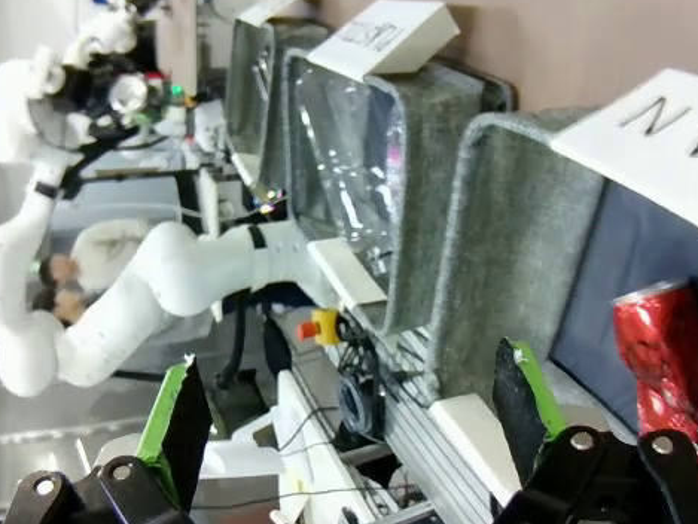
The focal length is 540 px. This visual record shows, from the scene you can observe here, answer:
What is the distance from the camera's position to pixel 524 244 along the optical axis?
0.372 meters

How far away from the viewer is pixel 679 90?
0.756 feet

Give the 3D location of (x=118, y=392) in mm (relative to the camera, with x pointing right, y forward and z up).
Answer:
(-1675, 3652, -966)

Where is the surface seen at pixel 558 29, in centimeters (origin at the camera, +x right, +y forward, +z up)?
(15.2, 34.5, 16.5)

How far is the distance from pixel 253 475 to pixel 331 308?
0.426 m

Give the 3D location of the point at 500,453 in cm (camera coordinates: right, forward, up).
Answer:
(10.3, 34.4, -13.0)

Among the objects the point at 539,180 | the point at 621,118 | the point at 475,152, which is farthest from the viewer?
the point at 539,180

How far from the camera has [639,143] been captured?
8.52 inches

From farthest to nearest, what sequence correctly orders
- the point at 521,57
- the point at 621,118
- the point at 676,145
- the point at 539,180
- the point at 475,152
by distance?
the point at 521,57 > the point at 539,180 > the point at 475,152 > the point at 621,118 > the point at 676,145

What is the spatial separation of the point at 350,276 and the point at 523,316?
0.214 meters

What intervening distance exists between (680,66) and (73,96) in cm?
76.3

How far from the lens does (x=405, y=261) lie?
0.426m

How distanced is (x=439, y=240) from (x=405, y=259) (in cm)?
3.3

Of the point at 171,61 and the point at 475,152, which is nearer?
the point at 475,152

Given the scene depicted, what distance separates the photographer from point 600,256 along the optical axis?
34.3 cm

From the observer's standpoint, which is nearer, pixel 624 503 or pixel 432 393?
pixel 624 503

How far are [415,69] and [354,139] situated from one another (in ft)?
0.741

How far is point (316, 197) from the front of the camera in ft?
2.226

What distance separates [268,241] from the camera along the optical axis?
0.961m

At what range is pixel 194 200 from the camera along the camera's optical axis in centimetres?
226.0

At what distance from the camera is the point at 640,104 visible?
23.6cm

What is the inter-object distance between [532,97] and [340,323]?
2.674ft

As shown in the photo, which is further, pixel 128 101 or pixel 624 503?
pixel 128 101
